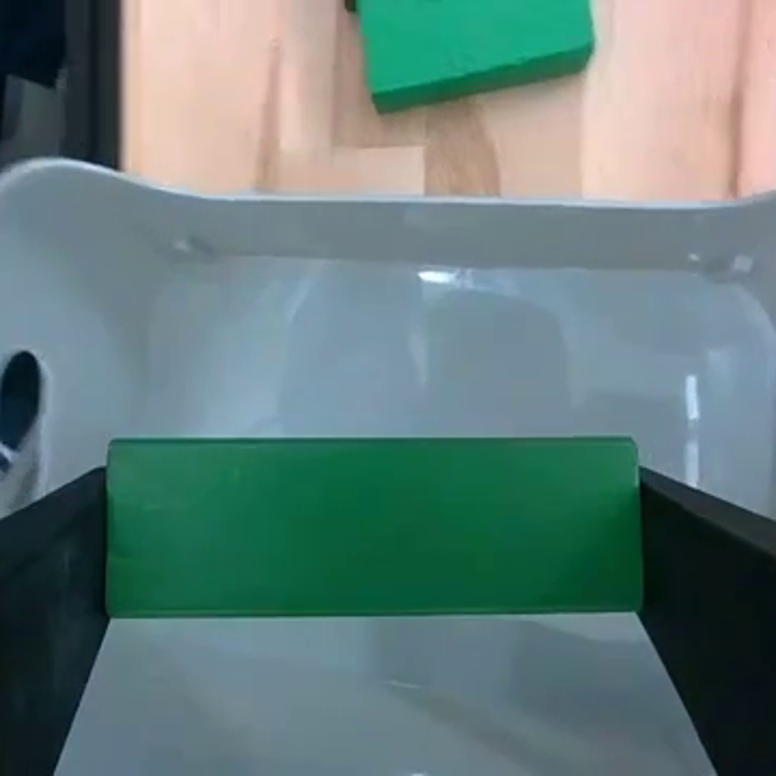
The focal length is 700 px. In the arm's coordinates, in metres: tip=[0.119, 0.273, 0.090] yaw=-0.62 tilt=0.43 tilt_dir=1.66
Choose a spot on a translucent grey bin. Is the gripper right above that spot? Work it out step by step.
Translucent grey bin: pixel (744, 330)
Spot straight below the gripper: (384, 502)
Offset right in the picture ~ 0.077 m
Offset up in the picture ~ 0.030 m
Picture right, in the arm's axes = (cos(yaw), sin(yaw)) = (cos(-0.62), sin(-0.62)) = (0.814, -0.581)
Picture up, in the arm's axes = (-sin(yaw), cos(yaw)) = (0.581, 0.814)
Move = offset right * picture right + offset up * picture up = 0.077 * (0.814, -0.581) + 0.030 * (0.581, 0.814) = (0.080, -0.020) m
Goal = tip + move = (0.119, 0.273) + (0.080, -0.020) = (0.199, 0.253) m
Length of the move = sqrt(0.080**2 + (-0.020)**2) = 0.082 m
Lined up (within 0.02 m)? 0.082 >= 0.02, so no
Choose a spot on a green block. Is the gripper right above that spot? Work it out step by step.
Green block: pixel (266, 527)
Spot straight below the gripper: (384, 502)
Offset right in the picture ~ -0.014 m
Offset up in the picture ~ -0.001 m
Picture right, in the arm's axes = (cos(yaw), sin(yaw)) = (cos(-0.62), sin(-0.62)) = (0.814, -0.581)
Picture up, in the arm's axes = (-sin(yaw), cos(yaw)) = (0.581, 0.814)
Move = offset right * picture right + offset up * picture up = -0.014 * (0.814, -0.581) + (-0.001) * (0.581, 0.814) = (-0.012, 0.007) m
Goal = tip + move = (0.119, 0.273) + (-0.012, 0.007) = (0.107, 0.280) m
Length of the move = sqrt((-0.012)**2 + 0.007**2) = 0.014 m
Lined up (within 0.02 m)? 0.014 < 0.02, so yes
